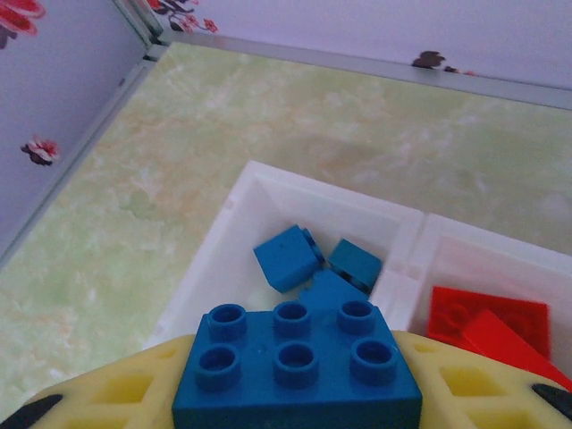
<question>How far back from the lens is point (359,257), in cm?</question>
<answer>24 cm</answer>
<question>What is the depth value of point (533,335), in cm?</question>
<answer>20 cm</answer>
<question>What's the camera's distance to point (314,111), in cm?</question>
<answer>34 cm</answer>
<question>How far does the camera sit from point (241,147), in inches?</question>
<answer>14 in</answer>
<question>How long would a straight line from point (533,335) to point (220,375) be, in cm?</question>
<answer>21 cm</answer>
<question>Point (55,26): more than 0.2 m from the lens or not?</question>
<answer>Yep</answer>
